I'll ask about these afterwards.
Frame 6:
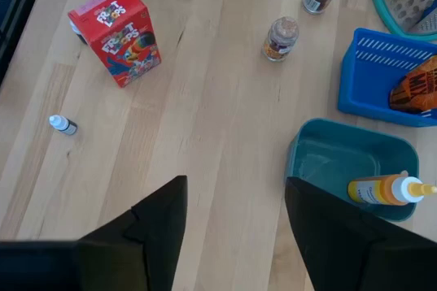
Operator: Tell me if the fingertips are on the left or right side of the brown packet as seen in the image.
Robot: left
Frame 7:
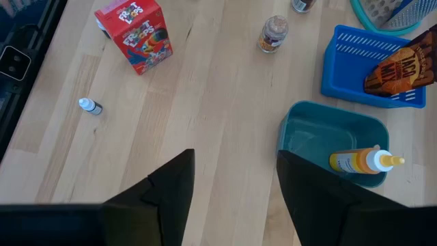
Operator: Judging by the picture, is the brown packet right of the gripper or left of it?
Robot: right
